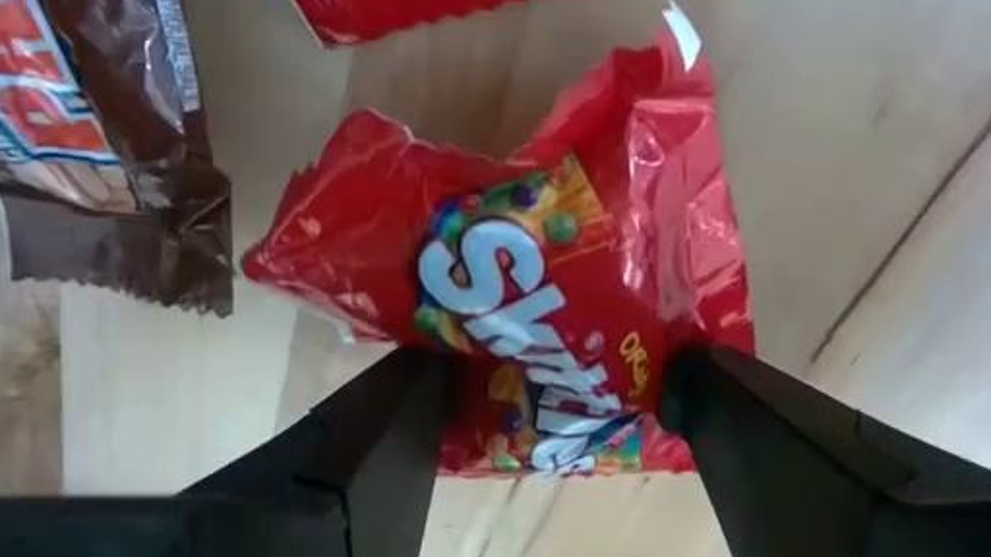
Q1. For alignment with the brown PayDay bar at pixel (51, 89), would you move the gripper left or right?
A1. Left.

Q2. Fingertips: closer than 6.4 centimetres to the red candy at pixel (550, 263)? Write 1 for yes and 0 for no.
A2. 1

